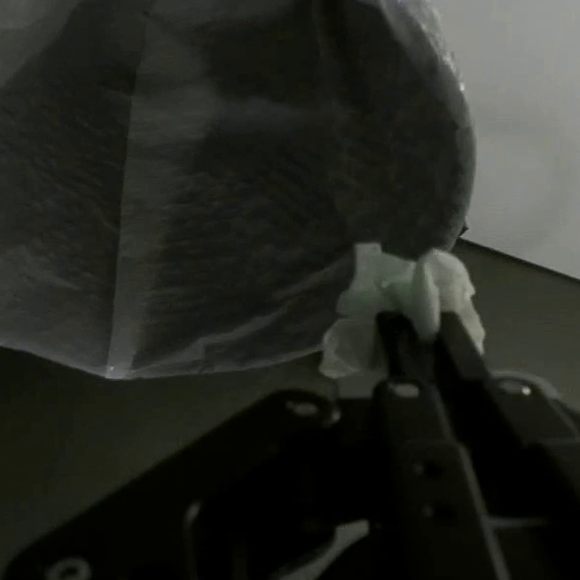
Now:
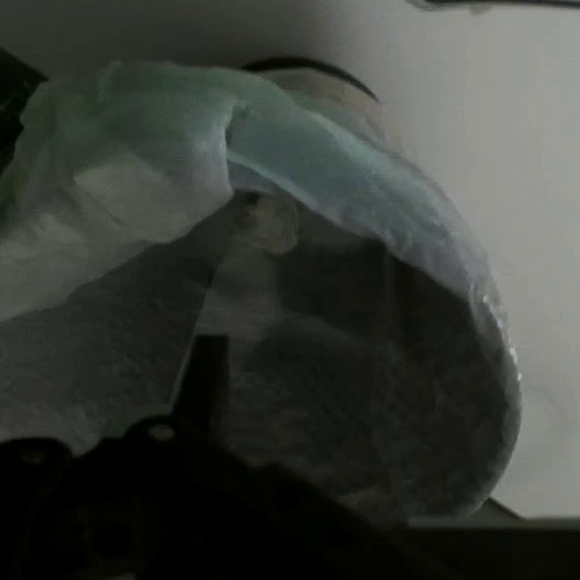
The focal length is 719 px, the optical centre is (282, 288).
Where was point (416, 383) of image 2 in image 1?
[369, 137]
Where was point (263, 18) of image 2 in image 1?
out of view
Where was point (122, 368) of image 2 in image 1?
[58, 199]
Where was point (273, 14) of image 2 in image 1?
out of view
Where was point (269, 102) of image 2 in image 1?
out of view
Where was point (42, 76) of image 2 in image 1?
out of view
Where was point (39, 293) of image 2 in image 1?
out of view
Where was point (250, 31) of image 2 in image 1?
out of view
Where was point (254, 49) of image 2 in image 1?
out of view
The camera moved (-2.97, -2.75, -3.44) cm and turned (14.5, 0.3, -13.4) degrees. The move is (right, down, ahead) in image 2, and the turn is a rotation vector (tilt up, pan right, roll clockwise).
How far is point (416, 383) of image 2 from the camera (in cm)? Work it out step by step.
Same point in image 1: (369, 137)
Lens distortion: small
Corrected for the turn = (369, 137) rotated by (-14.5, -0.3, 13.4) degrees = (375, 343)
Parallax in x = 375 - 416 = -41 px
Pixels from centre = 375 - 282 = 93 px
Depth = (focal length × move right - pixels from centre × move ahead) / parallax = (719 × (-2.97) - 93 × (-3.44)) / (-41) = (-2135.43 - (-319.92)) / (-41) = -1815.51 / (-41) = 44.3 cm
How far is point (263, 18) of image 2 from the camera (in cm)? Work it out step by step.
Same point in image 1: out of view, so can't triangulate
Depth ≈ 50.6 cm
